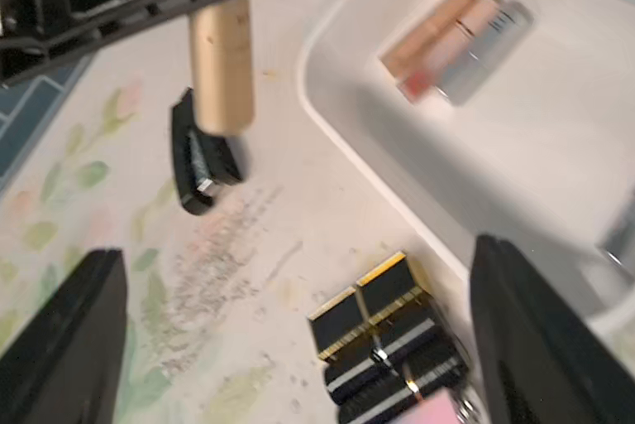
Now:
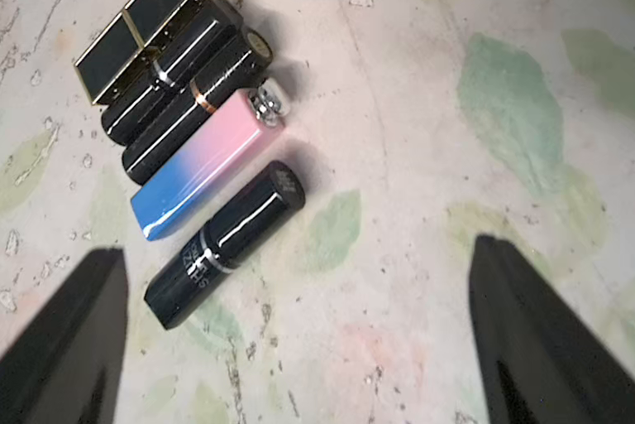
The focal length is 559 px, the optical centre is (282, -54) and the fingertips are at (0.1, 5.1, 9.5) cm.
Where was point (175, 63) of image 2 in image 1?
[393, 346]
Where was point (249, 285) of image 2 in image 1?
out of view
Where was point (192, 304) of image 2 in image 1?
out of view
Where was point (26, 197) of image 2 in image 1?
[233, 421]
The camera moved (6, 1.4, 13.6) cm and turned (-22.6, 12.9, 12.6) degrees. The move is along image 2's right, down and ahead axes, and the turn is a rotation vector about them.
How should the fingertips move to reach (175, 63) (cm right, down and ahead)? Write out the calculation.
Match in image 1: (393, 346)
Lens distortion: small
Corrected for the turn = (393, 346) rotated by (22.6, -12.9, -12.6) degrees = (305, 56)
Shift in x = 305 - 175 = 130 px
Pixels from centre = 305 - 282 = 23 px
Depth = (focal length * move right - pixels from centre * move ahead) / shift = (559 * 6 - 23 * 13.6) / 130 = (3354 - 312.8) / 130 = 3041.2 / 130 = 23.4 cm
Right of the camera ≈ -4.5 cm
Down from the camera ≈ 4.5 cm
Offset = (right, down, depth) - fingertips = (-4.5, 4.5, 23.4) - (0.1, 5.1, 9.5) = (-4.6, -0.6, 13.9) cm
Would the fingertips close on that exact spot? no
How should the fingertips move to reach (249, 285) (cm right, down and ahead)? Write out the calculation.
Match in image 1: out of view, so can't triangulate
Depth ≈ 22.6 cm
Right of the camera ≈ -1.4 cm
Down from the camera ≈ 12.7 cm
Offset = (right, down, depth) - fingertips = (-1.4, 12.7, 22.6) - (0.1, 5.1, 9.5) = (-1.5, 7.6, 13.1) cm
Would the fingertips close on that exact spot? no
